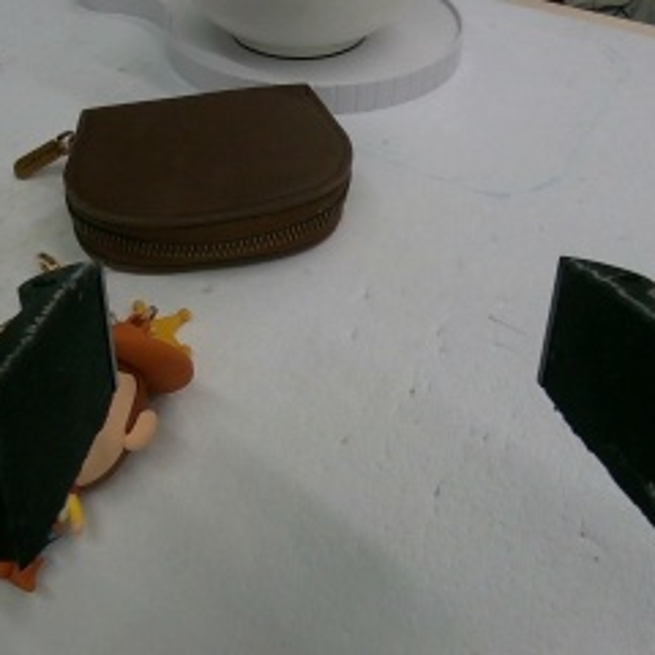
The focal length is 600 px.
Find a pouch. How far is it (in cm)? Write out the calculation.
Position in the image: (206, 176)
Edge pixels: (67, 199), (351, 161)
Apparent size = sqrt((351 - 67)**2 + (199 - 161)**2) = 287 px
Physical size ~ 10.1 cm
Distance from the camera = focal length * physical size / apparent size = 600 * 10.1 / 287 = 21.1 cm
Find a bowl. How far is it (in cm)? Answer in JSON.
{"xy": [287, 28], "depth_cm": 27.4}
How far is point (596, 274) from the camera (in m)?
0.098
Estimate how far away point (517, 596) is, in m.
0.141
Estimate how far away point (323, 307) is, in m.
0.204
